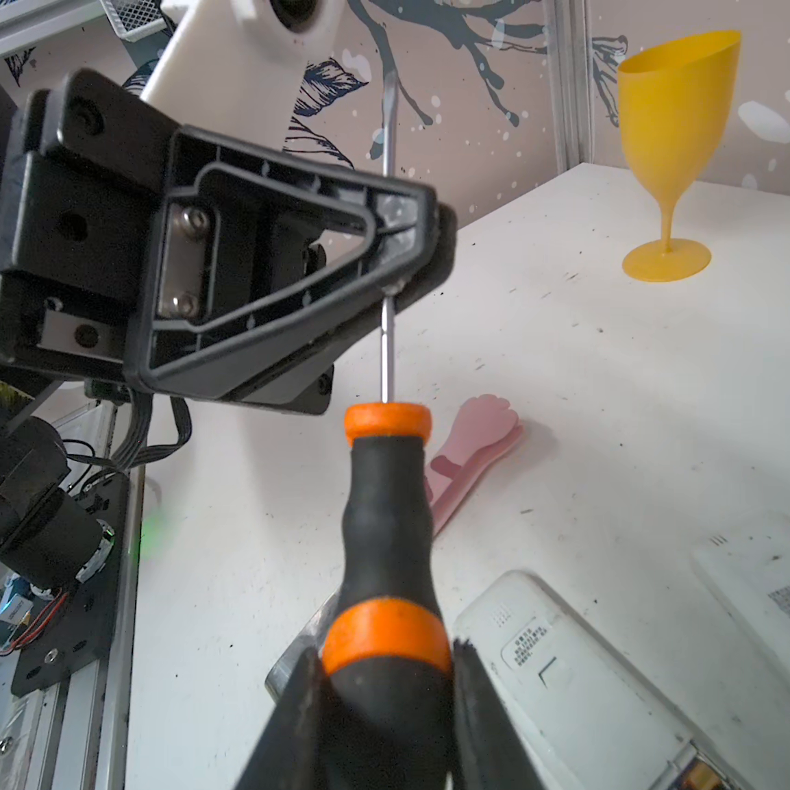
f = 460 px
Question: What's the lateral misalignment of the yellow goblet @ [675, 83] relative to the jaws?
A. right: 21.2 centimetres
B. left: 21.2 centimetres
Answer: A

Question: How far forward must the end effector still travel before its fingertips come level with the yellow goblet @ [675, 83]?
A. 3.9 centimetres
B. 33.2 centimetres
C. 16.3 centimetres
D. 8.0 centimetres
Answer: B

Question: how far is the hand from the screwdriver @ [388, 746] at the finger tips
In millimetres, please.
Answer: 20 millimetres

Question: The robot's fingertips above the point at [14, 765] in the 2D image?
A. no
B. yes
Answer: B

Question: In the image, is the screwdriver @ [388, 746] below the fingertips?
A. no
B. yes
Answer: B

